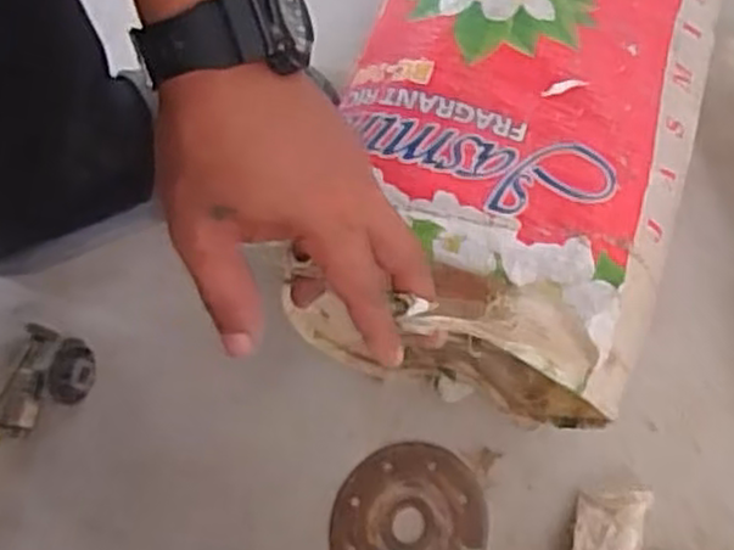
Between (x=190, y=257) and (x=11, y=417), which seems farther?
(x=11, y=417)

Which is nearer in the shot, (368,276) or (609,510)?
(368,276)

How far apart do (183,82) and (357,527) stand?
30.2 centimetres

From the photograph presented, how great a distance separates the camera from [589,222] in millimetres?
461

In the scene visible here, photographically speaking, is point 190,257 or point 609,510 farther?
point 609,510

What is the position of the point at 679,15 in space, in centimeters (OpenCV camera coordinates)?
(20.4, -16.9, 53.3)

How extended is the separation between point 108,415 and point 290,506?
0.136 metres

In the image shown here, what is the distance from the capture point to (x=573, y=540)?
1.669ft

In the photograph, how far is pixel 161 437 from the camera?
0.592 meters

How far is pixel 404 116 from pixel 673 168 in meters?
0.163

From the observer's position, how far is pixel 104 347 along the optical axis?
2.042 feet

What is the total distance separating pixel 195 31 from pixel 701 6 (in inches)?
14.15

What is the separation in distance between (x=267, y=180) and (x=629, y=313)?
8.43 inches

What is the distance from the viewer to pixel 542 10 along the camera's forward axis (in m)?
0.505

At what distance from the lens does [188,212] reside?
363 mm

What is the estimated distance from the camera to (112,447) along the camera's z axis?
1.959ft

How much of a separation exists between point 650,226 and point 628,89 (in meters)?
0.086

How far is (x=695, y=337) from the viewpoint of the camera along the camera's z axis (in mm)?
535

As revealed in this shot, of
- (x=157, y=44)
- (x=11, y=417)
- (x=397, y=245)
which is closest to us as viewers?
(x=157, y=44)

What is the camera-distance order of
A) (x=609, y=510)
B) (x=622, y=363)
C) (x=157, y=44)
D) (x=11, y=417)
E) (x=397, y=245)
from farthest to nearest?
1. (x=11, y=417)
2. (x=609, y=510)
3. (x=622, y=363)
4. (x=397, y=245)
5. (x=157, y=44)

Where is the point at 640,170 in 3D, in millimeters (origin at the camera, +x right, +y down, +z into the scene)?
(158, -60, 483)

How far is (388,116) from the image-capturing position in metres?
0.494

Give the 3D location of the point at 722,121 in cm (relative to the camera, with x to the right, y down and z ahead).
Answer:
(24.5, -10.5, 56.5)
